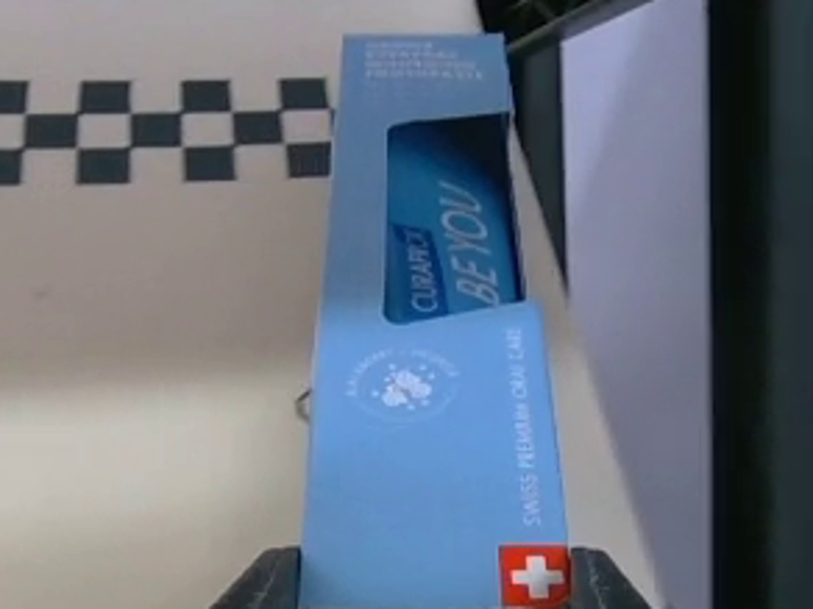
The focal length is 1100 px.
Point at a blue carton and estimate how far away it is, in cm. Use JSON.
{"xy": [435, 529], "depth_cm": 14.6}
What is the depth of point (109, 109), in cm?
26.7
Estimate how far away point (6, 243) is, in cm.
23.9
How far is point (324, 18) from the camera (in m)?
0.296
